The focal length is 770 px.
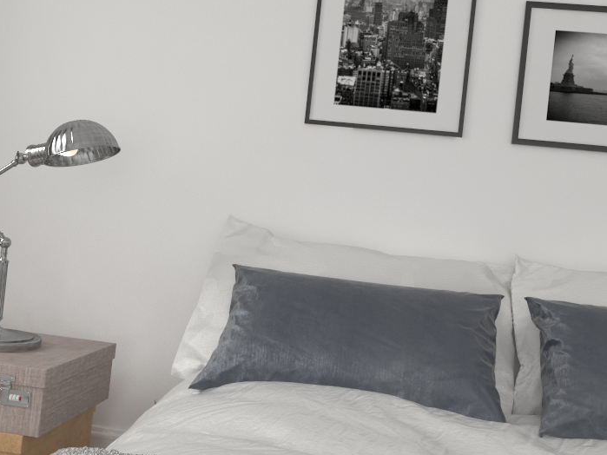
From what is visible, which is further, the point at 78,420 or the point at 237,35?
the point at 237,35

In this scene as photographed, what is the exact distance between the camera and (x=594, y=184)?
2.58m

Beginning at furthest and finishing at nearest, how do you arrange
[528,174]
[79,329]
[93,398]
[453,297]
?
[79,329] > [528,174] > [93,398] > [453,297]

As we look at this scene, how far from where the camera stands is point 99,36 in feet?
9.19

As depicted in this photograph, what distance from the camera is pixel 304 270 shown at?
238 cm

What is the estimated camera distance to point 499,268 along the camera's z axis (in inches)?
99.3

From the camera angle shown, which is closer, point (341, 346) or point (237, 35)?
point (341, 346)

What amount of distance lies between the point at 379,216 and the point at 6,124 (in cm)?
142

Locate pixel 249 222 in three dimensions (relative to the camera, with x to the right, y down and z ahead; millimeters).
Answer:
(-190, -17, 2725)

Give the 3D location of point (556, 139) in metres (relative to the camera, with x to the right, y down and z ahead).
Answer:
(0.85, -0.30, 2.59)

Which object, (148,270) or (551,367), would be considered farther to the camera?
(148,270)

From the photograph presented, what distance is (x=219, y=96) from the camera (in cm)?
274

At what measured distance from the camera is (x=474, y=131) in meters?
2.63

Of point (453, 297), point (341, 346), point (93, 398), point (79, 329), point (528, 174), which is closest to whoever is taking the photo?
point (341, 346)

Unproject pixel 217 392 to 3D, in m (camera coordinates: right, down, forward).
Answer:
(-0.22, 0.43, 1.99)

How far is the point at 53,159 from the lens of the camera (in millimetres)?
2293

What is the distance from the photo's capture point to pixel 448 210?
2.64 m

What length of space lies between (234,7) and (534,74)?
1072 millimetres

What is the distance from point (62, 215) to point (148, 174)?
1.16 ft

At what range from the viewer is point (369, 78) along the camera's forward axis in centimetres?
267

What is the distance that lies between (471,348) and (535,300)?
33cm

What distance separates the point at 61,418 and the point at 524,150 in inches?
67.0

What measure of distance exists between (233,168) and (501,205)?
37.0 inches
